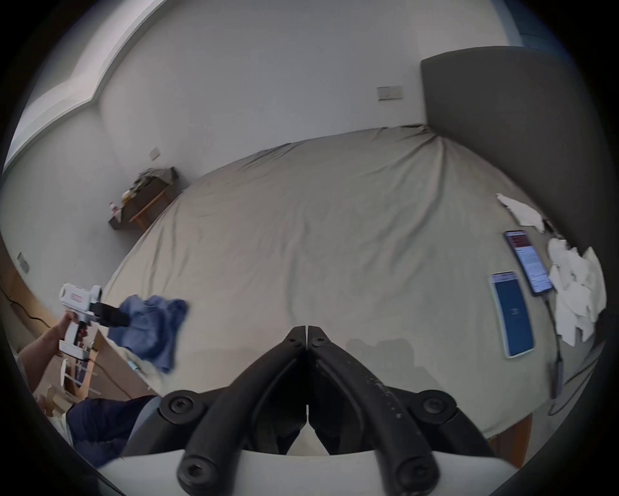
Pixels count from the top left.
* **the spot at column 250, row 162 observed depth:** 113.4 cm.
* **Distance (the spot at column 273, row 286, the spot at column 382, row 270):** 19.8 cm.
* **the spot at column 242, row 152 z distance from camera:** 130.9 cm.
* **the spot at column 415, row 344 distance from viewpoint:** 19.6 cm.
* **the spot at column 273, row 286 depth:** 33.5 cm.
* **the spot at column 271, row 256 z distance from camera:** 39.4 cm.
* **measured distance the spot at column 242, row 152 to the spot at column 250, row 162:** 29.8 cm.
